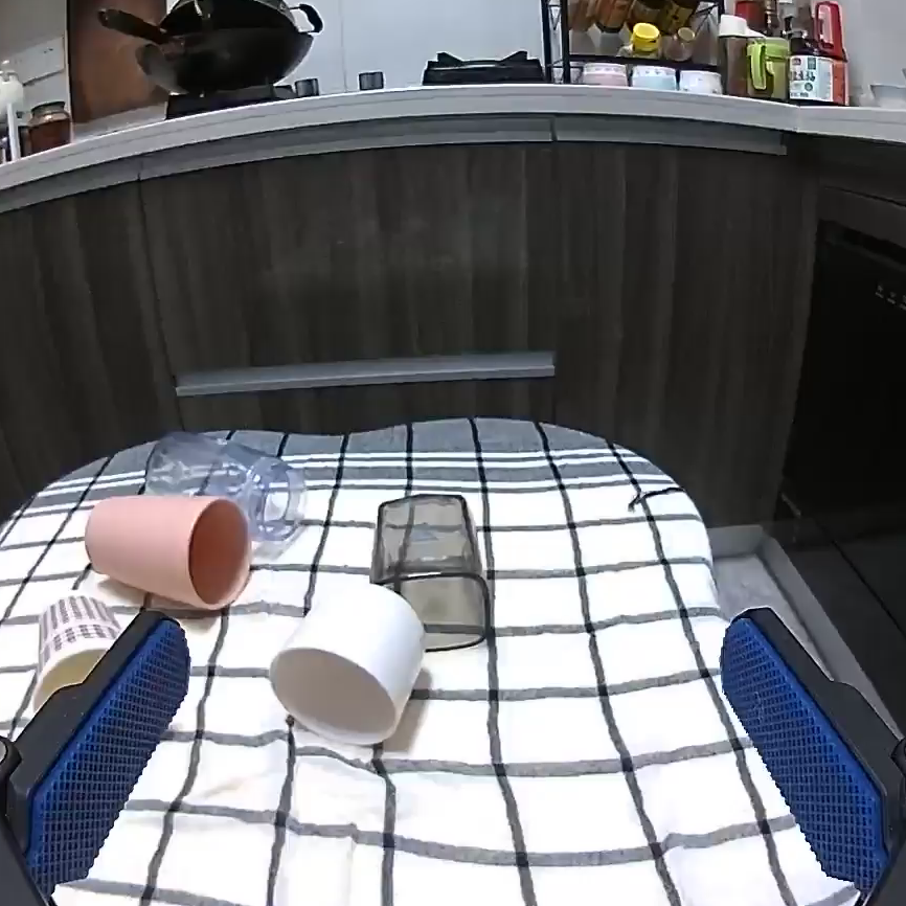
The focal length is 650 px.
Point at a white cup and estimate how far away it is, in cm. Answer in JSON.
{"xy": [348, 669], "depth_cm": 27.4}
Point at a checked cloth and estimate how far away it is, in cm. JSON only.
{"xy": [569, 866], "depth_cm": 23.0}
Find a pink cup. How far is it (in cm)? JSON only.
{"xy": [185, 550], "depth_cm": 35.8}
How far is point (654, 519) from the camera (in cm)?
46.6
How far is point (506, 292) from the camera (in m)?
0.895
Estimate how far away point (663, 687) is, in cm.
32.0
